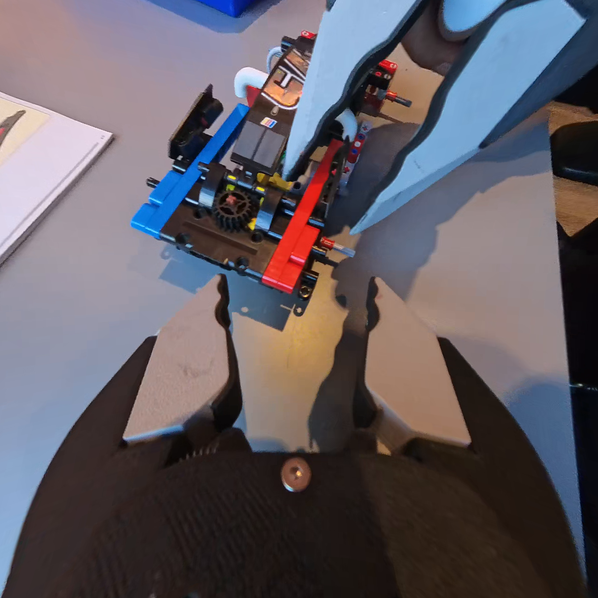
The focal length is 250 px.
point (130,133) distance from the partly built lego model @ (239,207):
15.8 cm
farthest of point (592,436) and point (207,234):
point (592,436)
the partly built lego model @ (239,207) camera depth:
12.5 cm
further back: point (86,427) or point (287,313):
point (287,313)
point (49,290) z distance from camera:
15.7 cm
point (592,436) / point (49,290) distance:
37.1 cm
